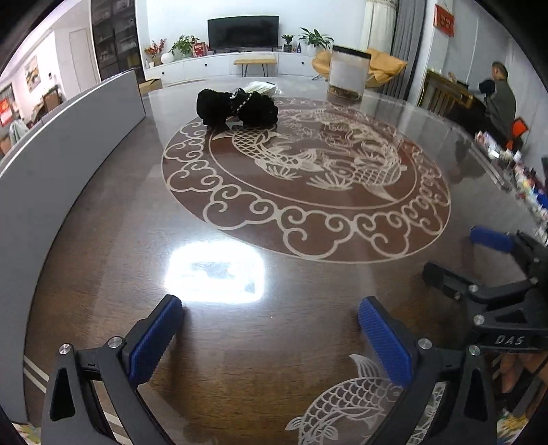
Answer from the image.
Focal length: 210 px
Judging by eye, pixel 213,100 is 7.6 inches from the camera.
The offset in depth of pixel 135,167 relative to pixel 440,314 is 3.2 inches.
The camera's distance to pixel 89,243 comes out to 4.9 inches.
The picture puts pixel 115,194 at a depth of 6.1 inches.
The distance of pixel 135,167 from pixel 89,243 is about 3.8 inches.
Straight-line distance, pixel 150,217 to pixel 218,305: 3.4 inches.
From the viewpoint of this photo, pixel 218,305 is 4.2 inches away.
